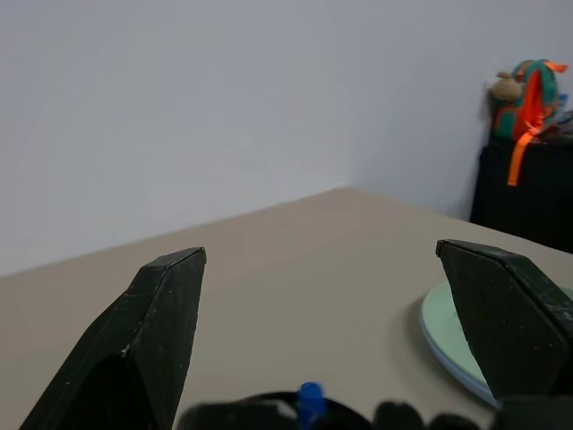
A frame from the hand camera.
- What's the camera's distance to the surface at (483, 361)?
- Looks like 8.2 centimetres.
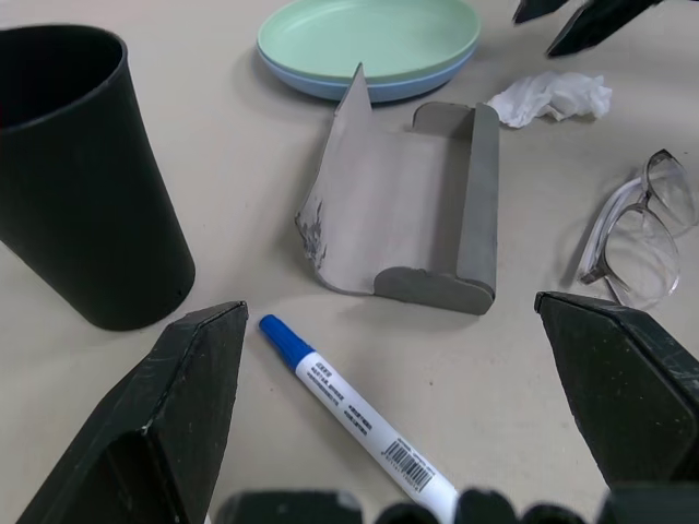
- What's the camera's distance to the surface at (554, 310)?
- Looks like 9.7 centimetres.
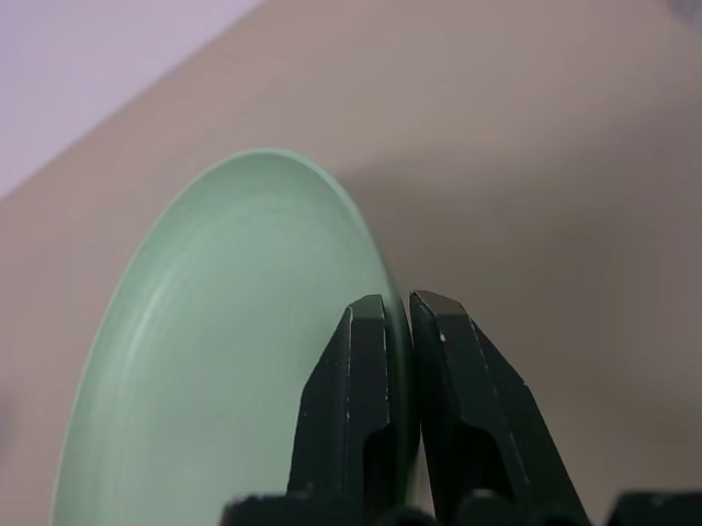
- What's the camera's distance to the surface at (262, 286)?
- Looks like 15.7 centimetres.
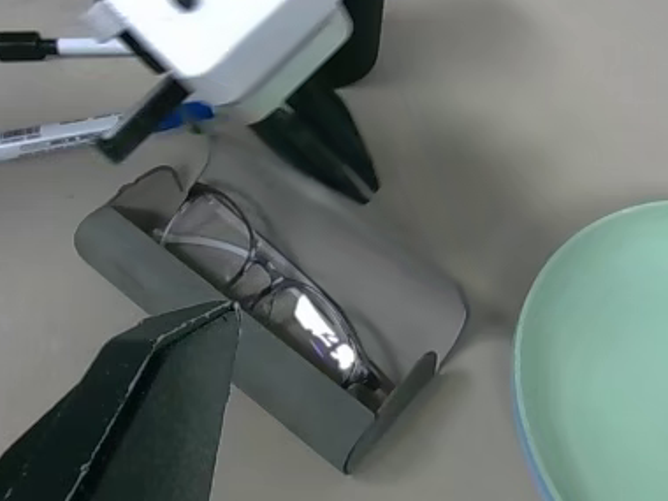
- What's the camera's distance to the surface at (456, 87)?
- Looks like 36.1 centimetres.
